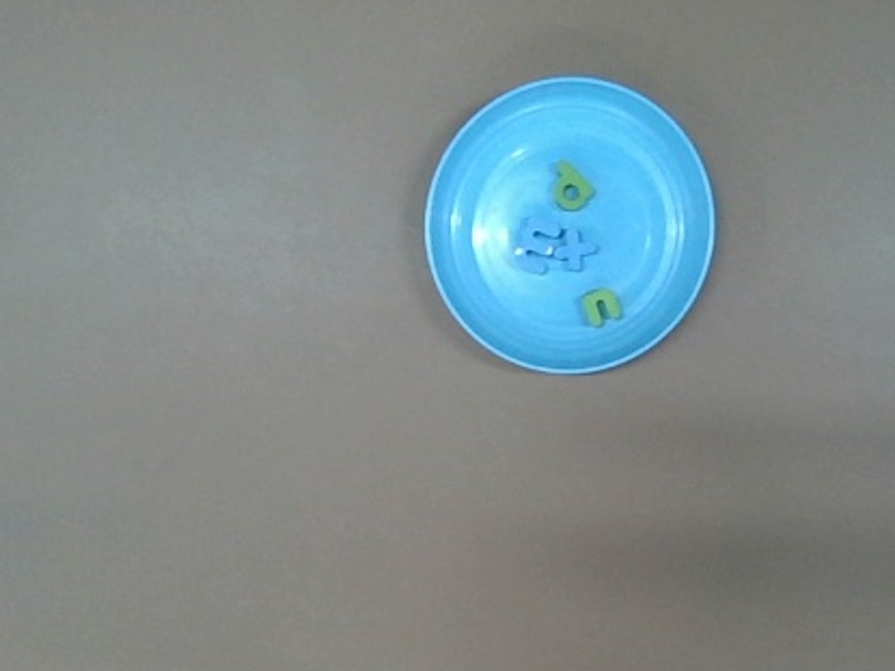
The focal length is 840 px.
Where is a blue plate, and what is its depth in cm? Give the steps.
Position in the image: (568, 201)
Edges: (570, 78), (570, 372)
Size in the image = 372 − 78 = 294 px
True size ≈ 19.8 cm
Depth = focal length × true size ÷ size in the image = 840 × 19.8 ÷ 294 = 56.6 cm
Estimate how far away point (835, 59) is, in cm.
58.2
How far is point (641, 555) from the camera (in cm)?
64.1
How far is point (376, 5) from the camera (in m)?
0.576
